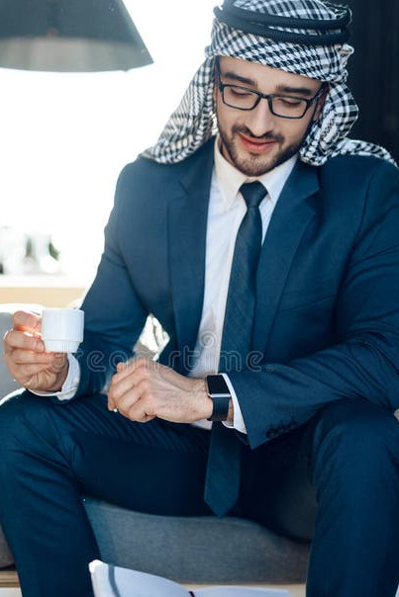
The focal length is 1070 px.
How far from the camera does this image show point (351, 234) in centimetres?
173

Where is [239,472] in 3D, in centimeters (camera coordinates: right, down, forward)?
(6, 27, 166)

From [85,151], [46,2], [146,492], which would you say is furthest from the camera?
[85,151]

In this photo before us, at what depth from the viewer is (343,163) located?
182cm

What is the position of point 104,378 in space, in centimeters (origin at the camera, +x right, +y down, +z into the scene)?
(-16, 13, 178)

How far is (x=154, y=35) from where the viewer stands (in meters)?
6.46

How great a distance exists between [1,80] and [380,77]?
2332 millimetres

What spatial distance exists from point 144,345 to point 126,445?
43 cm

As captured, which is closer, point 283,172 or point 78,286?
point 283,172

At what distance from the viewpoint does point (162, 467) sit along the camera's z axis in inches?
66.5

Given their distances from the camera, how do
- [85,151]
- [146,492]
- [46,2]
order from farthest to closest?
1. [85,151]
2. [46,2]
3. [146,492]

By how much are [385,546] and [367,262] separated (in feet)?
1.63

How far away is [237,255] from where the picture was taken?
177 cm

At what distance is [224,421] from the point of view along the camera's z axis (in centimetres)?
156

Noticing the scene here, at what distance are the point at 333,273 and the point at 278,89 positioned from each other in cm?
31

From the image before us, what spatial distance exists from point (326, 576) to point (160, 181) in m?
0.81

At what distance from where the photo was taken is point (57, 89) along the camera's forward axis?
21.3 feet

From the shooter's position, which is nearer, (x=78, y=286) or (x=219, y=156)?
(x=219, y=156)

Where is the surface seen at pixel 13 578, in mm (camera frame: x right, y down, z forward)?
(-306, 461, 1734)

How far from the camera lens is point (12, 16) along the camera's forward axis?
2.87m

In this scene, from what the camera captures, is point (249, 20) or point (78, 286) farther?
point (78, 286)

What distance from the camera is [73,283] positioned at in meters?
3.94

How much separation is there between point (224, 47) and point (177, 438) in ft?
2.12
